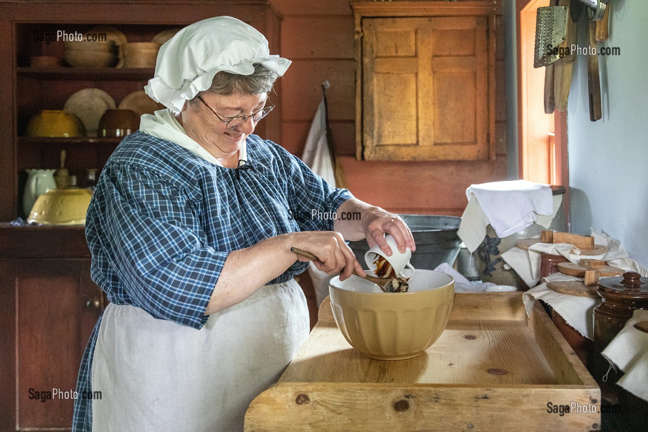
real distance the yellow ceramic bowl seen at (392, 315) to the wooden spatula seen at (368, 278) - 0.6 feet
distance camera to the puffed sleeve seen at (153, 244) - 6.2 feet
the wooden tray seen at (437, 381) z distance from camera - 6.4 feet
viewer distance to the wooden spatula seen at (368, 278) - 7.1 feet
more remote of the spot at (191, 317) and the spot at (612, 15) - The spot at (612, 15)
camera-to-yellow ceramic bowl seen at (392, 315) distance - 6.5 feet
